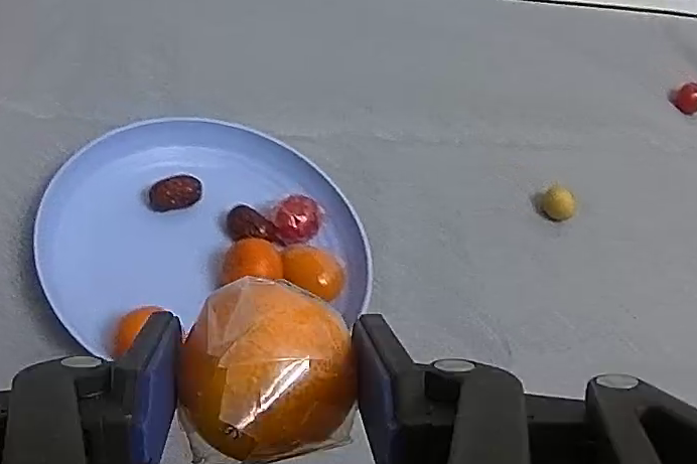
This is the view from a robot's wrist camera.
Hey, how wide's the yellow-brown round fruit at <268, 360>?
The yellow-brown round fruit at <268, 360> has a width of 1.2 inches.
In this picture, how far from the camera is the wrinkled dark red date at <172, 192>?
The distance from the camera to the wrinkled dark red date at <172, 192> is 17.7 inches.
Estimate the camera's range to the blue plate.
The range from the camera to the blue plate is 16.6 inches.
